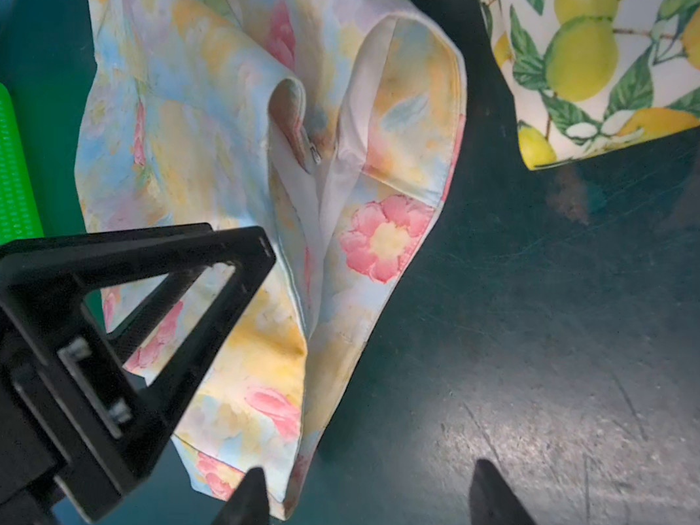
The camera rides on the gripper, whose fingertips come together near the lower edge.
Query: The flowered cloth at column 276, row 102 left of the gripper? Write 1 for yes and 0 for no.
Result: 1
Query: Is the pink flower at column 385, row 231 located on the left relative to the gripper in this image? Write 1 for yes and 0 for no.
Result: 0
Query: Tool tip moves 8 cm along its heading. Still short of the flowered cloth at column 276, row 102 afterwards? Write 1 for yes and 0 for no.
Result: 1
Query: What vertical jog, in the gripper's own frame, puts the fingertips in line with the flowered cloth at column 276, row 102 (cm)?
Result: up by 5.2
